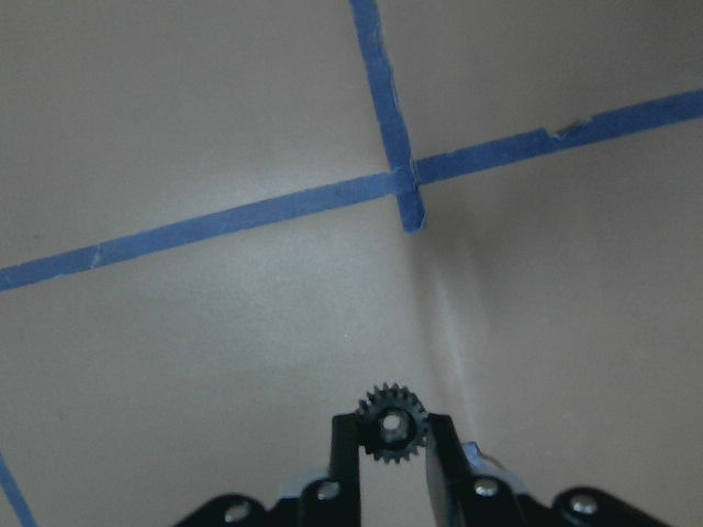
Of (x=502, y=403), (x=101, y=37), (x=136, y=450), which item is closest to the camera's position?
(x=101, y=37)

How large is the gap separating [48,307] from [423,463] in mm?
188

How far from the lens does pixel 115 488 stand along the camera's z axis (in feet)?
0.860

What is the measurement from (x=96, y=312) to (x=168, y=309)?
3.5 centimetres

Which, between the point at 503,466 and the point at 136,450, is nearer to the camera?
the point at 503,466

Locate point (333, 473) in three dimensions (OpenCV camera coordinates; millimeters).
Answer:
(-5, 51, 124)

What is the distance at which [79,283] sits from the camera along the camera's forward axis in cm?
23.1

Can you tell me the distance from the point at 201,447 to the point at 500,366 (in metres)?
0.147

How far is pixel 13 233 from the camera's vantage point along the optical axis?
22.7cm

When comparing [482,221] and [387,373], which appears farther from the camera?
[387,373]

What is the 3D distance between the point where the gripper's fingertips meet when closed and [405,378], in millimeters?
66

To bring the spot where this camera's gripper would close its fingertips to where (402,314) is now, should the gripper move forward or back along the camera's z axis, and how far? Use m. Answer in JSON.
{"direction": "forward", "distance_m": 0.057}

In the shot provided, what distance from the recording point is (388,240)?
0.683 ft

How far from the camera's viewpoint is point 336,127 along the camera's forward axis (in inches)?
7.79

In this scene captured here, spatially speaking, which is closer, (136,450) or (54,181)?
(54,181)

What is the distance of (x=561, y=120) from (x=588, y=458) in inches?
5.79

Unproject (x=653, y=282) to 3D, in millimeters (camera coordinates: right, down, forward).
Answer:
(118, 8, 201)

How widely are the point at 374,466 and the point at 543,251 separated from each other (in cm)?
12.5

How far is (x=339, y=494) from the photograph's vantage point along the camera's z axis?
112 millimetres

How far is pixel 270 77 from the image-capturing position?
0.196m

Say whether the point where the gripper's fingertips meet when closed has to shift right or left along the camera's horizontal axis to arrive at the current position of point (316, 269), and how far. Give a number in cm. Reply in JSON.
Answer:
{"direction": "left", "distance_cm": 2.7}

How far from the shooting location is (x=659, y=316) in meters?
0.204

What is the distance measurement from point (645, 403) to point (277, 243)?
0.556ft

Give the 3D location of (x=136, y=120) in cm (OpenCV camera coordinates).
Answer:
(-8.8, -5.8, 20.6)

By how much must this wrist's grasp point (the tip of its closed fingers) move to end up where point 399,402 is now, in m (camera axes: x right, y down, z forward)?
(0.002, -0.015, -0.004)

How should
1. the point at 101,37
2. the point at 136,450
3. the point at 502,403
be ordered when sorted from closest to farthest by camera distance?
the point at 101,37, the point at 502,403, the point at 136,450

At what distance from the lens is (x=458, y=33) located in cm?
18.4
